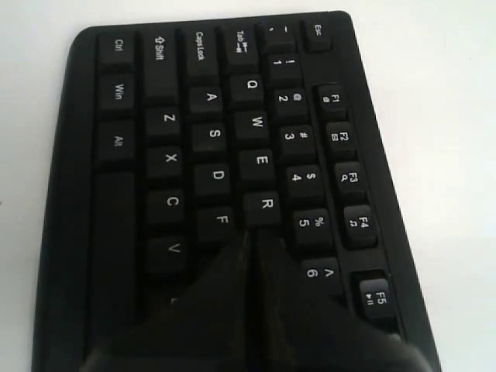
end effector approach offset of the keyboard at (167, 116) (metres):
0.063
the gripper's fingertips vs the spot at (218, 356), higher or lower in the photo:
higher
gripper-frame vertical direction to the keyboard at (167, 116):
up
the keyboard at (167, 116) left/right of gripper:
left
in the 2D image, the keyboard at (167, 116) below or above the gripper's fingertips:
above
